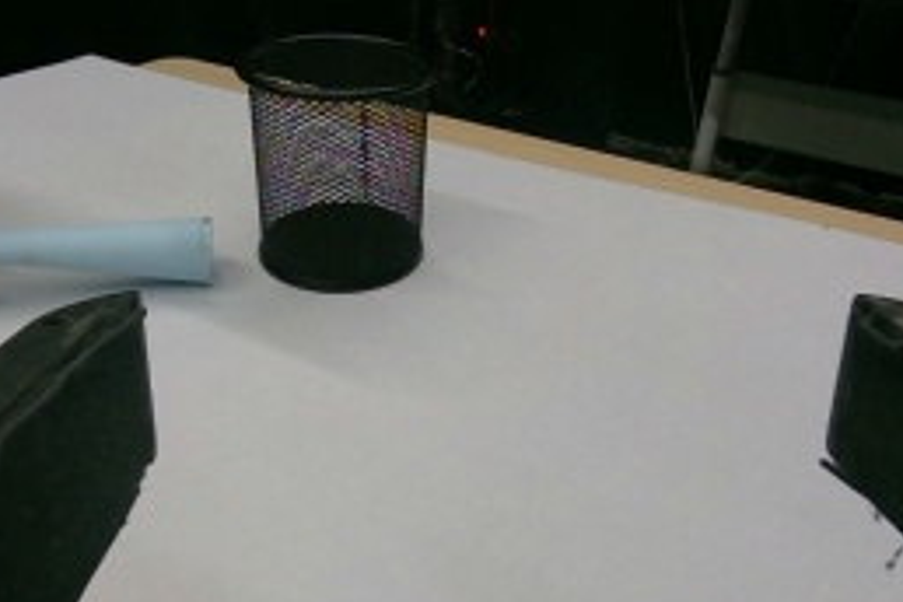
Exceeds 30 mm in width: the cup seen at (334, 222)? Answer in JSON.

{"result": true}

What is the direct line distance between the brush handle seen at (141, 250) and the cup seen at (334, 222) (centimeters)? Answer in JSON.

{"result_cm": 8.7}

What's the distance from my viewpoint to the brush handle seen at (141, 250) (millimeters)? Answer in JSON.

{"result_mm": 339}

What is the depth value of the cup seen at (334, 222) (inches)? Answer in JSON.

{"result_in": 13.3}

